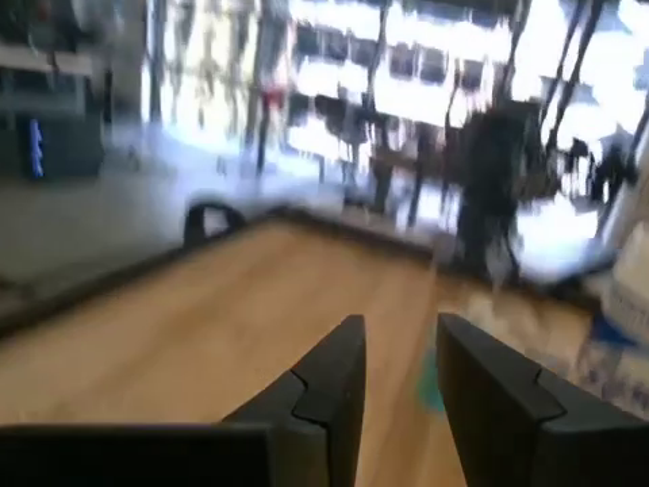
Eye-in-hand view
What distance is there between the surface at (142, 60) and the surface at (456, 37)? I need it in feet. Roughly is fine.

10 feet

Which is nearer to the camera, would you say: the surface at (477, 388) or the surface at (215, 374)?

The surface at (477, 388)

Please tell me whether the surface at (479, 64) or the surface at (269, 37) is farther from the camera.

The surface at (269, 37)

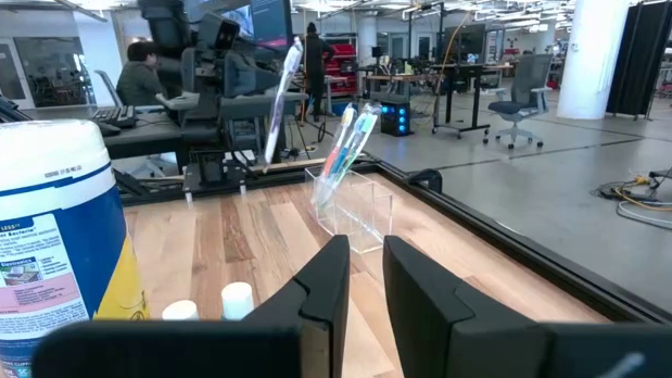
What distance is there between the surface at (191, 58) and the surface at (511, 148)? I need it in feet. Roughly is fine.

15 feet

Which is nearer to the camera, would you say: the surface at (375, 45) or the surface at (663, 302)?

The surface at (663, 302)

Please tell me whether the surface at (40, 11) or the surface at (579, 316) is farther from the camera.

The surface at (40, 11)

